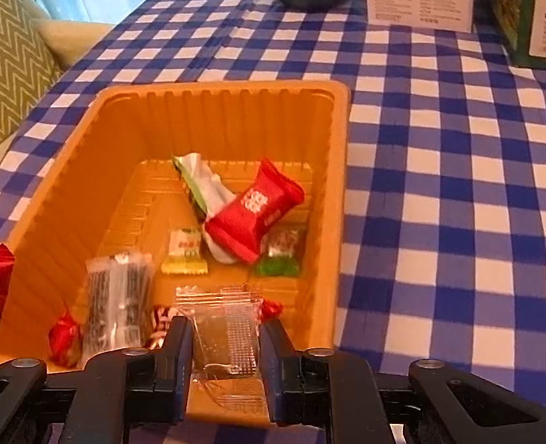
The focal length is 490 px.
- How far would I have to move to get from the spot at pixel column 77, row 299 to the spot at pixel column 438, row 66 in a straight line (cm)? Digits only.
= 42.2
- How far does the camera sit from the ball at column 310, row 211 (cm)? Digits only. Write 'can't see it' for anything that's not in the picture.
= can't see it
- Need depth of the red packet at column 254, row 213 from the camera. Measure in cm. Digits only. Write 'can't see it' for anything that's not in the picture.
= 33.2
- Point to an orange plastic tray, then give the depth in cm. Write 'can't see it' for anything that's not in the picture.
= column 67, row 176, 35.1 centimeters
- Estimate how far from the lens the spot at pixel column 453, row 174 is. Measure in cm. Digits only.
= 39.1
